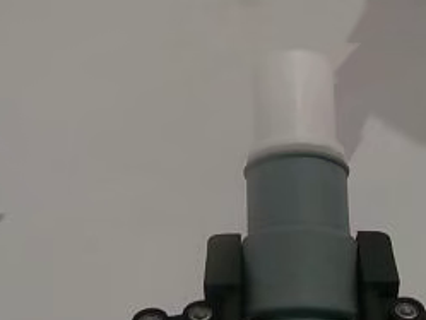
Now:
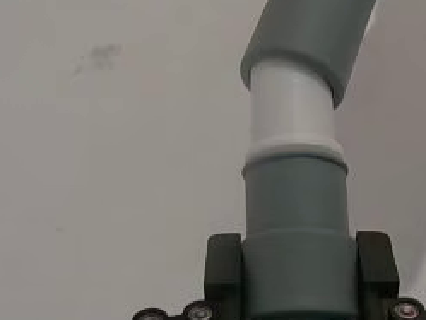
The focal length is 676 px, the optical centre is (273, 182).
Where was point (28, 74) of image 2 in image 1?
[175, 11]
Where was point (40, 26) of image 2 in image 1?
out of view
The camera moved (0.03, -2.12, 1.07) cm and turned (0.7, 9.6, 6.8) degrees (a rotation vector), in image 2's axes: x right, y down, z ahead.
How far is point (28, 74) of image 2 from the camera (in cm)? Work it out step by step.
Match in image 1: (175, 11)
Lens distortion: small
With the camera's turn undone = (175, 11) rotated by (-0.7, -9.6, -6.8) degrees = (36, 33)
Parallax in y = 33 - 74 = -41 px
Pixels from centre = 33 - 182 = -149 px
Depth = (focal length × move down - pixels from centre × move ahead) / parallax = (676 × (-2.12) - (-149) × 1.07) / (-41) = (-1433.12 - (-159.43)) / (-41) = -1273.69 / (-41) = 31.1 cm
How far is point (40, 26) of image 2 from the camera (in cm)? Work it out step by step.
Match in image 1: out of view, so can't triangulate
Estimated depth ≈ 32.8 cm
